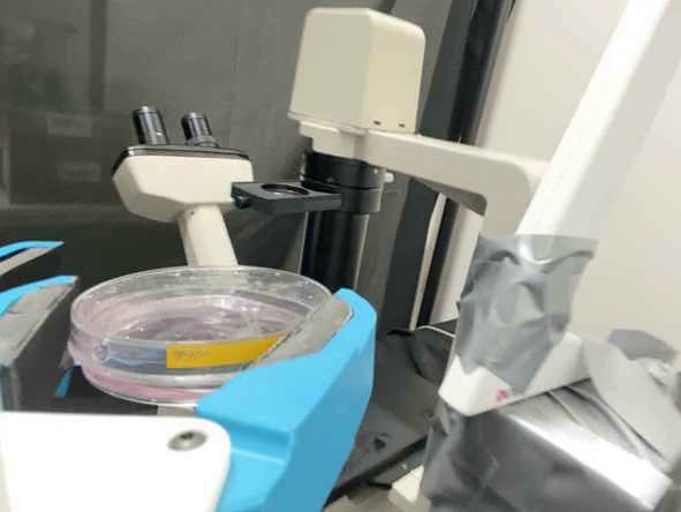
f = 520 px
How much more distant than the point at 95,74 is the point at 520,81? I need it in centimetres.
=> 23.9
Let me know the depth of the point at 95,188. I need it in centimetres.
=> 72.7
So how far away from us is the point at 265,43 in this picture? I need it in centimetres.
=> 79.2
